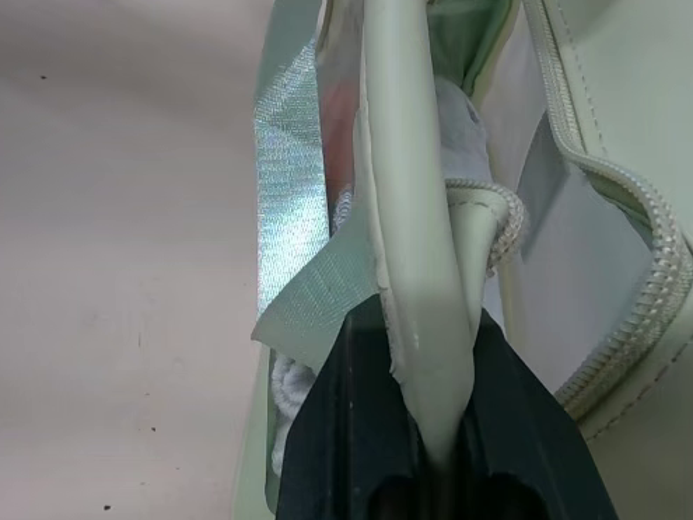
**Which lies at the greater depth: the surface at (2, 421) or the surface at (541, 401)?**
the surface at (2, 421)

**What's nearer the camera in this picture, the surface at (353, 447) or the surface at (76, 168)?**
the surface at (353, 447)

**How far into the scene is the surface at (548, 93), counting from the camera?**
approx. 12 cm

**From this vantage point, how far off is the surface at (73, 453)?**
approx. 18 cm

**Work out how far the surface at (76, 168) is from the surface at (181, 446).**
approx. 13 cm

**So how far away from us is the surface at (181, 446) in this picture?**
approx. 19 cm

